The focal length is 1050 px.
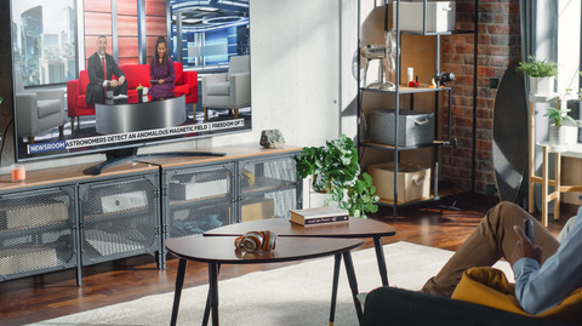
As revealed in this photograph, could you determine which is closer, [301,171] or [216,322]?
[216,322]

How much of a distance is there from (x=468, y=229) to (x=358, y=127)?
119 centimetres

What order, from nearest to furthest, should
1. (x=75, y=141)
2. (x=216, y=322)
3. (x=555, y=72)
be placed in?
(x=216, y=322) → (x=75, y=141) → (x=555, y=72)

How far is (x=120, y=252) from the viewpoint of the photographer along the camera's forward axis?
5.72m

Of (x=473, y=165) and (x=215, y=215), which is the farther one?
(x=473, y=165)

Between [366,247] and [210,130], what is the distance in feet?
3.86

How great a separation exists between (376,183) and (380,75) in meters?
0.76

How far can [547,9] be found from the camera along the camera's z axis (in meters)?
7.18

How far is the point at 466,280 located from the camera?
114 inches

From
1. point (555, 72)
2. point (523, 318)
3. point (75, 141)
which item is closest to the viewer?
point (523, 318)

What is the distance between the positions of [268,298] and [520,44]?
323 centimetres

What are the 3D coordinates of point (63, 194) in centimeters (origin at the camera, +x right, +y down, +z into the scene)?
(-117, 16, 548)

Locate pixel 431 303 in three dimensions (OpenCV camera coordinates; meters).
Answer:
(0.38, 0.39, 2.85)

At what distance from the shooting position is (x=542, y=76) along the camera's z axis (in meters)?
6.94

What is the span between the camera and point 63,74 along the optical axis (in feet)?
18.4

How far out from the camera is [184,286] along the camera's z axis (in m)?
5.44

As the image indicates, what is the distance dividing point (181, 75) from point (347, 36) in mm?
1546

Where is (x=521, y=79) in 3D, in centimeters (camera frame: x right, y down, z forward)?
(159, -58, 713)

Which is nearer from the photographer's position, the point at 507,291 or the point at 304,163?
the point at 507,291

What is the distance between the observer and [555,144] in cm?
681

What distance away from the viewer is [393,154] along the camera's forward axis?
7787 millimetres

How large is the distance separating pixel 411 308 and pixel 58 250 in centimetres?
302

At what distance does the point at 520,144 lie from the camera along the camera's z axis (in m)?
7.14
